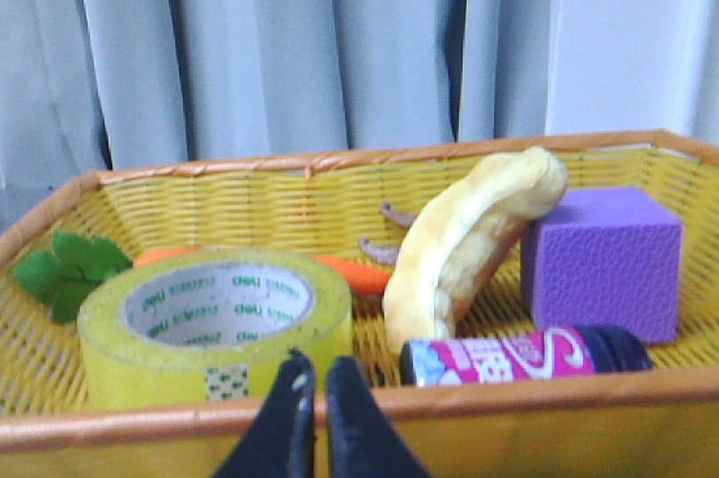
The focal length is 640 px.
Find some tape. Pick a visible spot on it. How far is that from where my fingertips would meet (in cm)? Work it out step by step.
Where the fingertips would meet: pixel (316, 403), depth: about 11.7 cm
Tape: pixel (198, 327), depth: about 31.3 cm
Forward = object depth - fingertip depth = 31.3 - 11.7 = 19.6 cm
Right of the fingertips: about -5.7 cm
Down from the fingertips: about 1.6 cm
Total distance = sqrt(forward^2 + right^2 + down^2) = sqrt(19.6^2 + (-5.7)^2 + 1.6^2) = 20.5 cm
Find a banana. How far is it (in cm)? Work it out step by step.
Location: (456, 243)
Edge pixels: (387, 336), (536, 146)
Apparent size = sqrt((536 - 387)^2 + (336 - 146)^2) = 241 px
Real size: about 11.4 cm
Distance = focal length * real size / apparent size = 640 * 11.4 / 241 = 30.3 cm
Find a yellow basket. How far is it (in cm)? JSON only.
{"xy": [511, 432], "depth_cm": 18.2}
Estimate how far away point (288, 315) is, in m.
0.299
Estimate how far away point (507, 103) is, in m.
0.619
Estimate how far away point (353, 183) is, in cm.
43.3
